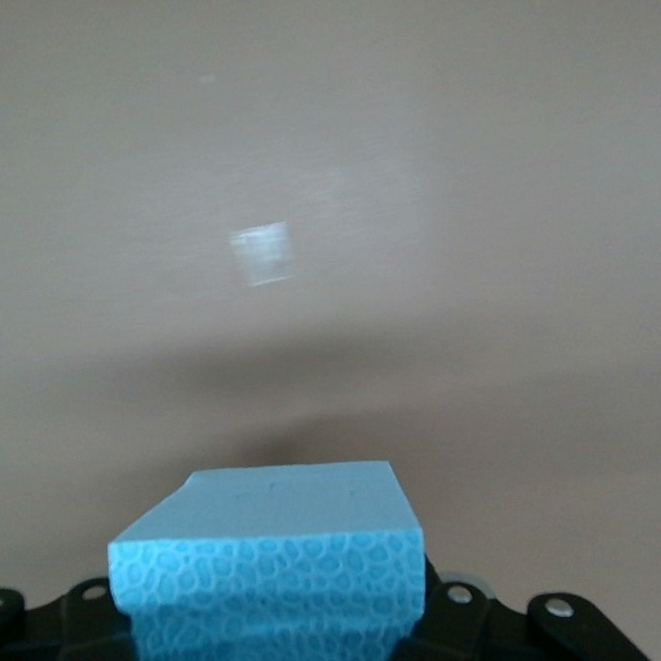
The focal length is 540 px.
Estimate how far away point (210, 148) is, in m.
0.270
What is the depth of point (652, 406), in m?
0.306
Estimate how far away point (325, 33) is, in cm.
26.7
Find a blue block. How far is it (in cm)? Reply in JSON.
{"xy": [273, 563], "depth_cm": 10.3}
